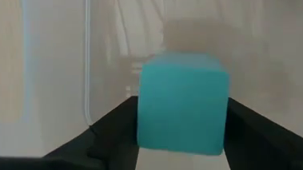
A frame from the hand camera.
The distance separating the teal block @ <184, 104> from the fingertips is 2.4 cm.
